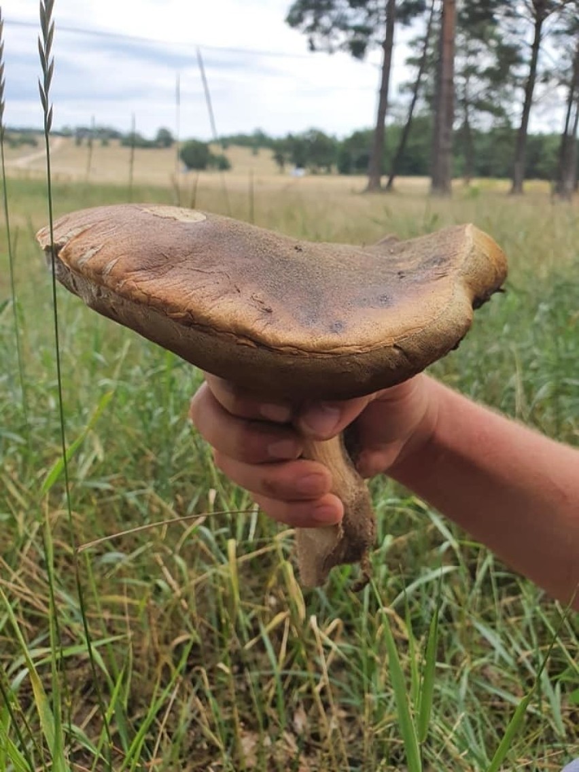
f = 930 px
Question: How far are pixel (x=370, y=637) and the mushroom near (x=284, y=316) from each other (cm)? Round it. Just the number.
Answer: 26

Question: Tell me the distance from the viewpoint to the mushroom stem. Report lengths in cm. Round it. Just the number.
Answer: 43

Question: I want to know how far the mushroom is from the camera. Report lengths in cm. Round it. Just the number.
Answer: 32

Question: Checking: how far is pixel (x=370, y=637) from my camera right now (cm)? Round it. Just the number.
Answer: 52

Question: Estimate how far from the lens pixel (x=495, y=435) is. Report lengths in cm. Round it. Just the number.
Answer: 49

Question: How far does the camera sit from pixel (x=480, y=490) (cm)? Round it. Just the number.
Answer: 48

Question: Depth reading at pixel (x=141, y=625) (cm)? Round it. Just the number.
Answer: 52

